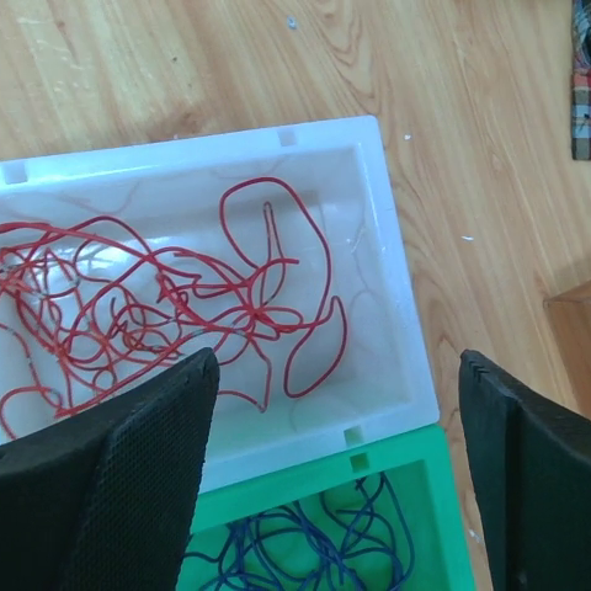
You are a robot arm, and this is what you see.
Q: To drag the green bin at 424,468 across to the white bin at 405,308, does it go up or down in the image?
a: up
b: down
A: a
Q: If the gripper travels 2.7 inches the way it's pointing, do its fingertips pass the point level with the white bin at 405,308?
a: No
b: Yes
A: b
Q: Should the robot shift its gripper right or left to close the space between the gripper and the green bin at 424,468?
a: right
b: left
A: a
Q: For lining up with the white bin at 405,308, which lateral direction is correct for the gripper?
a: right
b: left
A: a
